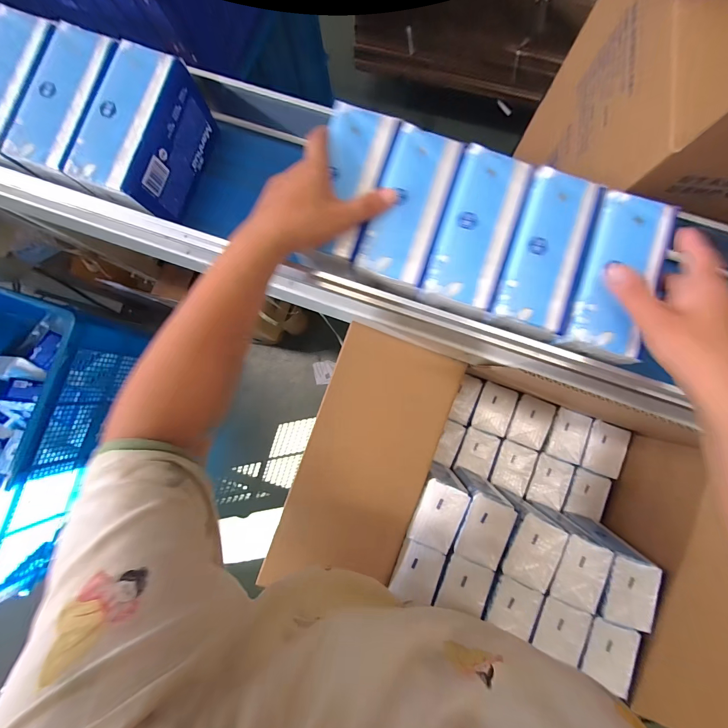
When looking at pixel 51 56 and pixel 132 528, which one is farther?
pixel 51 56

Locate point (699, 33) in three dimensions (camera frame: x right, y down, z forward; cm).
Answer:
(31.3, -30.9, 31.2)

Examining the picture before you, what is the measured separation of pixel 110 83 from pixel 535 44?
1.172 meters

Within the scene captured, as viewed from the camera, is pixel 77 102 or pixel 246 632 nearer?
pixel 246 632

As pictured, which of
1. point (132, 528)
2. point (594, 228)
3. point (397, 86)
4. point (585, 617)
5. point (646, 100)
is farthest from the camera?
point (397, 86)

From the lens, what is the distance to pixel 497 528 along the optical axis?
0.457m

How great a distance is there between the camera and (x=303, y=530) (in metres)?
0.430

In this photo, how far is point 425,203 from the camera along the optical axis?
29.3 centimetres

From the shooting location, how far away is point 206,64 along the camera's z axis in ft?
2.478

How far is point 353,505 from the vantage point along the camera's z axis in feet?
1.483

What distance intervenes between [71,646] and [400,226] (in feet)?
1.058

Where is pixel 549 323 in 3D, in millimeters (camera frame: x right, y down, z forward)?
(157, -34, 284)

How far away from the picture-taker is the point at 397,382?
0.460m

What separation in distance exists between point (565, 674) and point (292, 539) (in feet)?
0.997

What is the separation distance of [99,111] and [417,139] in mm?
296

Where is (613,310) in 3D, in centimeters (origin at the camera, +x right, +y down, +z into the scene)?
(20.6, -4.4, 27.6)

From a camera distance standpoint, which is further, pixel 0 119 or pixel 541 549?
pixel 541 549

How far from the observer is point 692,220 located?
0.299 meters

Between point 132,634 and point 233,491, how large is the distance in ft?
3.755

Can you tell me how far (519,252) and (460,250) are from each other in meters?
0.051

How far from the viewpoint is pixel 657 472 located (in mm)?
491

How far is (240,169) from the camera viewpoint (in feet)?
1.414

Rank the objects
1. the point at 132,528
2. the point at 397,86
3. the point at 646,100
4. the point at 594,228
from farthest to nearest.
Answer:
the point at 397,86, the point at 646,100, the point at 594,228, the point at 132,528
